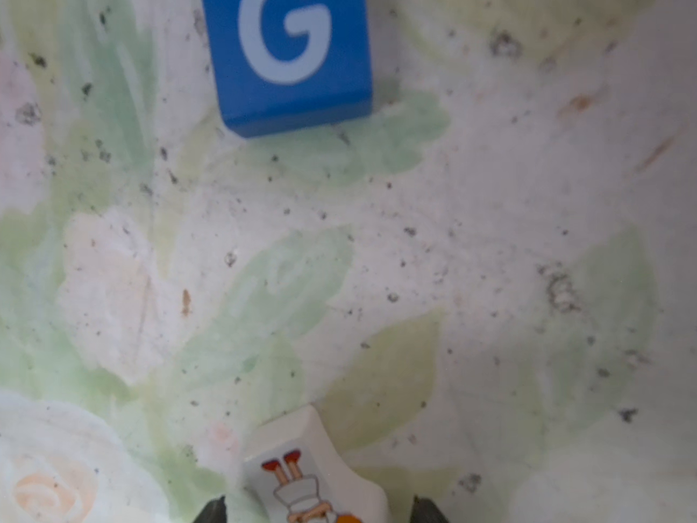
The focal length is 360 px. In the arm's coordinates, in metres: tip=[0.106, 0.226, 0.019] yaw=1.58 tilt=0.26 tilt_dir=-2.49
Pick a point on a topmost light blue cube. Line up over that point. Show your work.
Topmost light blue cube: pixel (287, 22)
Spot straight below the gripper: (315, 521)
Offset right in the image: about -0.004 m
Offset up in the image: about 0.104 m
Image right, in the arm's axes = (cos(yaw), sin(yaw)) = (cos(1.58), sin(1.58)) = (-0.009, 1.000)
Image up, in the arm's axes = (-sin(yaw), cos(yaw)) = (-1.000, -0.009)
Move = offset right * image right + offset up * image up = -0.004 * (-0.009, 1.000) + 0.104 * (-1.000, -0.009) = (-0.104, -0.005) m
Goal = tip + move = (0.106, 0.226) + (-0.104, -0.005) = (0.002, 0.221) m
Distance to move = sqrt((-0.104)^2 + (-0.005)^2) = 0.104 m
Lined up to begin with (within 0.02 m)? 0.104 >= 0.02, so no
